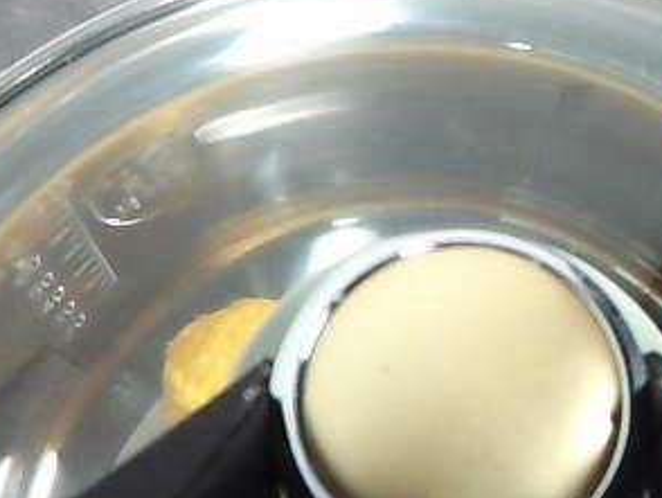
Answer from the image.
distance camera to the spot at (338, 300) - 12 cm
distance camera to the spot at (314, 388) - 11 cm
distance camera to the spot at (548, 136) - 23 cm
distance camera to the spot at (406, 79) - 23 cm
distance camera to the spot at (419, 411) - 11 cm
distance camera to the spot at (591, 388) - 11 cm
